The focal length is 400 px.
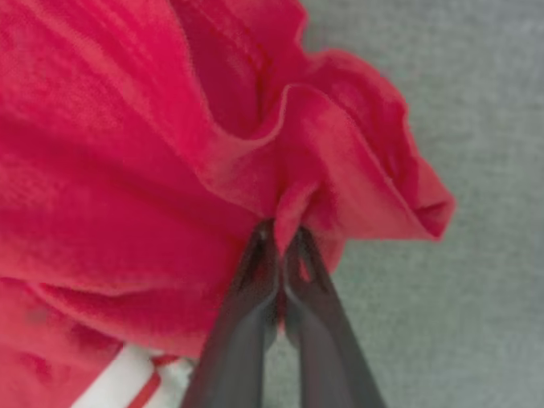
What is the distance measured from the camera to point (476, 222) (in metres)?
0.108

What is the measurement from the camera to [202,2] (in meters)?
0.092

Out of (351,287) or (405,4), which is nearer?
(405,4)

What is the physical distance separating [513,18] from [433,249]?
61mm

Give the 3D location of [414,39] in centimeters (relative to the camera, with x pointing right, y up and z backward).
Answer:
(3.3, 3.9, -9.2)

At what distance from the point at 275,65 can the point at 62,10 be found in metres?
0.052

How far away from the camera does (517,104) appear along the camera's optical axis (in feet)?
0.318

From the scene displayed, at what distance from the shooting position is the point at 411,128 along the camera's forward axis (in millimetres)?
99

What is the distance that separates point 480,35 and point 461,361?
0.325 ft

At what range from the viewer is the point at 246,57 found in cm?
9.6

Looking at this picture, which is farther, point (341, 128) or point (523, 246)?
point (523, 246)

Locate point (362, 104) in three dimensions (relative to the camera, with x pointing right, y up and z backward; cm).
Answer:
(2.2, 2.4, -9.4)

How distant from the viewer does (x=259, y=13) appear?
0.298ft

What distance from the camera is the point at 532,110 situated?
0.097 metres

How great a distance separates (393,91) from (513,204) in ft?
0.157

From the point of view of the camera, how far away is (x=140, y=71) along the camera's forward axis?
0.312ft

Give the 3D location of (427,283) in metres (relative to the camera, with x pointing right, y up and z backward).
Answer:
(0.046, -0.023, -0.115)

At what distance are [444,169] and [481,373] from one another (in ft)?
0.244

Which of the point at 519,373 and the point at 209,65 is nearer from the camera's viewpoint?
the point at 209,65

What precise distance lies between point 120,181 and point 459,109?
0.089 meters

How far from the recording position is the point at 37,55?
0.314ft
